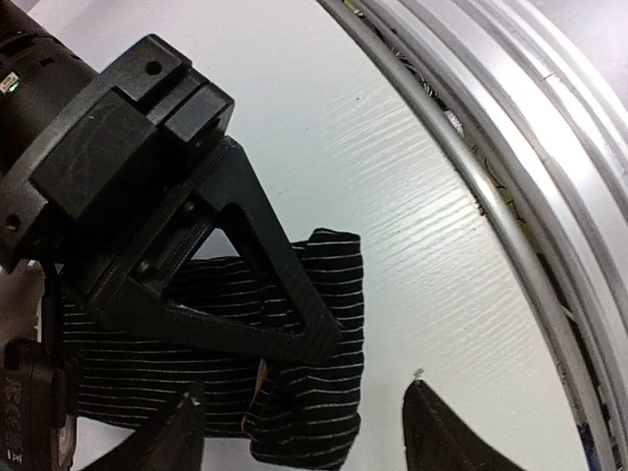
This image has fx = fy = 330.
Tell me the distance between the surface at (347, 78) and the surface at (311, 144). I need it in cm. About 4.6 centimeters.
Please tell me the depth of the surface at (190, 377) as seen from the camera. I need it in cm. Approximately 14.7 centimeters.
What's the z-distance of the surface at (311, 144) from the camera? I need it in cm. Roughly 16.8 centimeters.
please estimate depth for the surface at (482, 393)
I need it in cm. It's roughly 12.7 centimeters from the lens.
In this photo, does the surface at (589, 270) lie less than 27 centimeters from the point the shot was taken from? Yes
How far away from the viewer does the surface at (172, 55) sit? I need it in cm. It's roughly 6.8 centimeters from the lens.
